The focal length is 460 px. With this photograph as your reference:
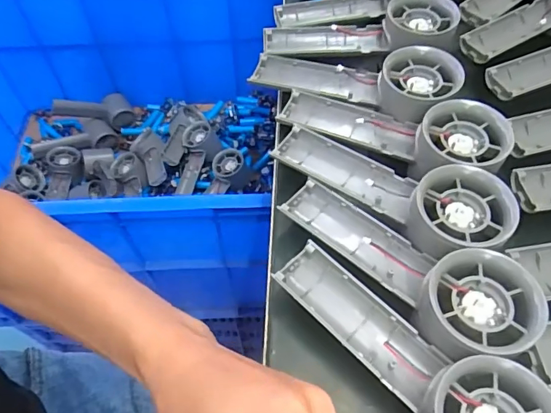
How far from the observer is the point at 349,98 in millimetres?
361

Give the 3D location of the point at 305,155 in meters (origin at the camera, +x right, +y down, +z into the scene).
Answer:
(0.022, -0.037, 0.337)

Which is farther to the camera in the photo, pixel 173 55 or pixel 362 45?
pixel 173 55

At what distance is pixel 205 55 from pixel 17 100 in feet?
1.227

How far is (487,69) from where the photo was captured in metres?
0.369

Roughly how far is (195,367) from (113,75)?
77.0 cm

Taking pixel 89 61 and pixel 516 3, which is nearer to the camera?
pixel 516 3

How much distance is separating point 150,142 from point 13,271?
533 millimetres

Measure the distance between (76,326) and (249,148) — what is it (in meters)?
0.614

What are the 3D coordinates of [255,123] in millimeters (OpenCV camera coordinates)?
(-39, -158, 873)

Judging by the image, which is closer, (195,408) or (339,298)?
(195,408)

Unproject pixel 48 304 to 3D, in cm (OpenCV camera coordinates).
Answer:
(-14.9, 6.5, 30.3)

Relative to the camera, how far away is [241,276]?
23.73 inches

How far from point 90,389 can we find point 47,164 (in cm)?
53.4

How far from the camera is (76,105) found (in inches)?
32.85

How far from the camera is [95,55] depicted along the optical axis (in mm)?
829

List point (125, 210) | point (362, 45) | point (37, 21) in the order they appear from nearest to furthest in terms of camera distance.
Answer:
1. point (362, 45)
2. point (125, 210)
3. point (37, 21)

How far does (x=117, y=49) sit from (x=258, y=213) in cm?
51.2

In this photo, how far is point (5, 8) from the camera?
73.8 cm

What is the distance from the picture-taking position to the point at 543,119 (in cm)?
34.6

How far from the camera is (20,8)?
2.424 feet

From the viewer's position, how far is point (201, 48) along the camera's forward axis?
2.723 feet

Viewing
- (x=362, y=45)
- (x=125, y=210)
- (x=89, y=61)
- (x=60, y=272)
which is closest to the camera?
(x=60, y=272)
